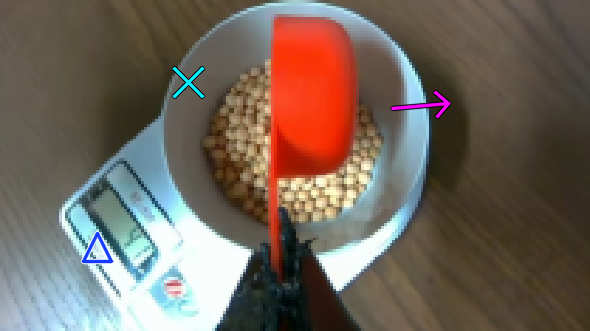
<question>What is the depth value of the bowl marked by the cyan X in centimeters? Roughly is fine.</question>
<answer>18</answer>
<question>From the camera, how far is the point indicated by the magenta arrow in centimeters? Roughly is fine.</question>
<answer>25</answer>
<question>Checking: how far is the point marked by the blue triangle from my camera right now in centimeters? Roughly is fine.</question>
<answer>23</answer>
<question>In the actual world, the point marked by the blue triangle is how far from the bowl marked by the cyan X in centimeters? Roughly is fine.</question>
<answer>13</answer>
